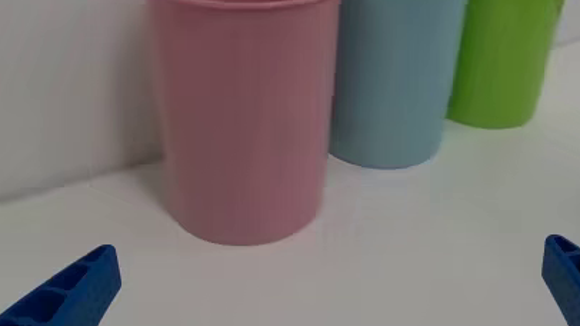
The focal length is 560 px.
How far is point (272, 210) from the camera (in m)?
0.484
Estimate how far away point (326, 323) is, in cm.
42.2
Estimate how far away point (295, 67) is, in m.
0.430
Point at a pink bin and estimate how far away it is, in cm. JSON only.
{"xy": [245, 72], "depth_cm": 41.5}
